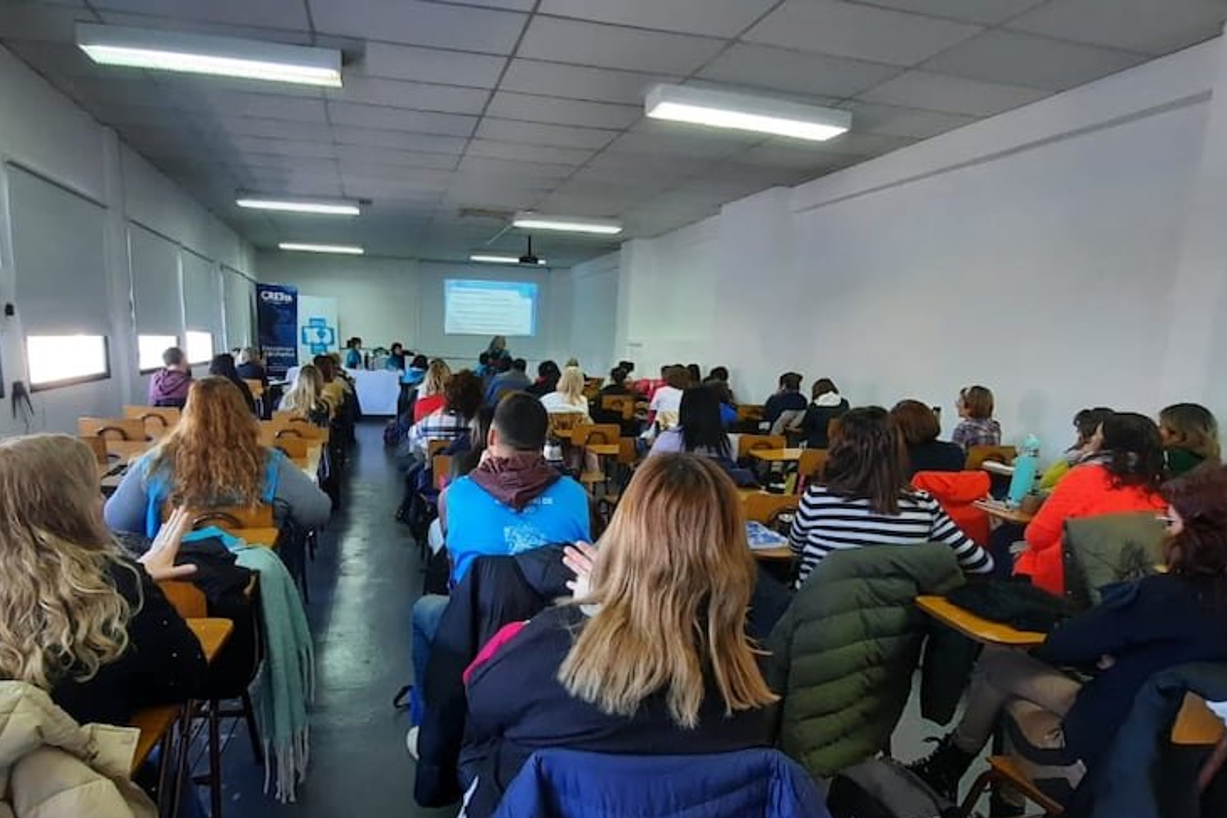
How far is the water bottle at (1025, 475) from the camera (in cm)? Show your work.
Edge pixels: (1030, 435), (1016, 506)
Real size ≈ 38.0 cm
Size in pixels = √((1030 − 1016)² + (506 − 435)²) = 72 px
Focal length ≈ 750 px
Depth = focal length × real size ÷ size in pixels = 750 × 38.0 ÷ 72 = 395.8 cm
